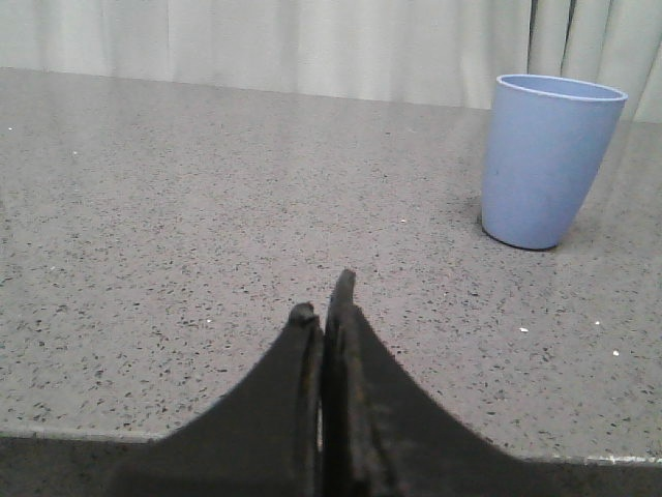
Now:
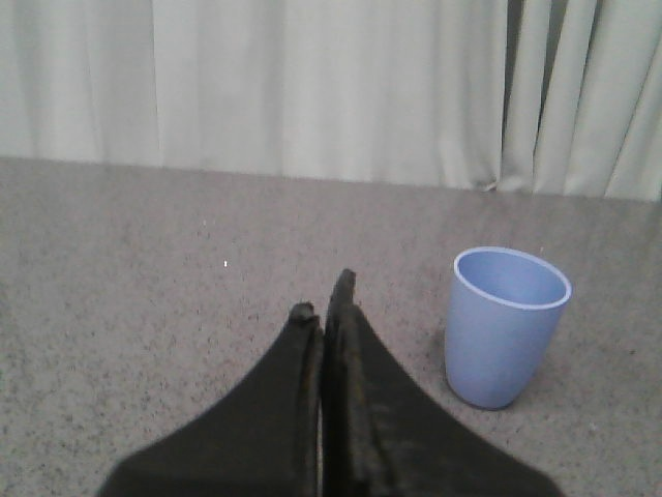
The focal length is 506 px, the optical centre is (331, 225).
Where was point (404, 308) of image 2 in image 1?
[432, 181]
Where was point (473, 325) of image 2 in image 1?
[519, 138]
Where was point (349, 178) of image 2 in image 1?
[366, 98]
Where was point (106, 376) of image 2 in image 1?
[114, 211]
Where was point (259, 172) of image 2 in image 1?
[272, 89]
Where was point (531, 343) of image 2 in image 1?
[584, 152]
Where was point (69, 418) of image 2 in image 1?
[74, 237]
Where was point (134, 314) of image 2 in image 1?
[145, 172]
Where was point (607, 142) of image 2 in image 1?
[638, 58]
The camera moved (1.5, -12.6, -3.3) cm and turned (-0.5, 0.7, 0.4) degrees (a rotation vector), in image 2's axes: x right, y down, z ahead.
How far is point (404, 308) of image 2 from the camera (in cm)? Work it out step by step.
In image 1: (432, 181)
Lens distortion: small
Without the rotation = (432, 181) rotated by (0.5, -0.7, -0.4) degrees = (425, 176)
Parallax in y = 176 − 308 = -132 px
Pixels from centre = 176 − 225 = -49 px
Depth = (focal length × move down − pixels from centre × move ahead) / parallax = (506 × (-12.6) − (-49) × (-3.3)) / (-132) = (-6375.6 − 161.7) / (-132) = -6537.3 / (-132) = 49.5 cm
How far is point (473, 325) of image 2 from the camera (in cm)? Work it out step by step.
In image 1: (519, 138)
Lens distortion: small
Without the rotation = (519, 138) rotated by (0.5, -0.7, -0.4) degrees = (512, 133)
Parallax in y = 133 − 325 = -192 px
Pixels from centre = 133 − 225 = -92 px
Depth = (focal length × move down − pixels from centre × move ahead) / parallax = (506 × (-12.6) − (-92) × (-3.3)) / (-192) = (-6375.6 − 303.6) / (-192) = -6679.2 / (-192) = 34.8 cm
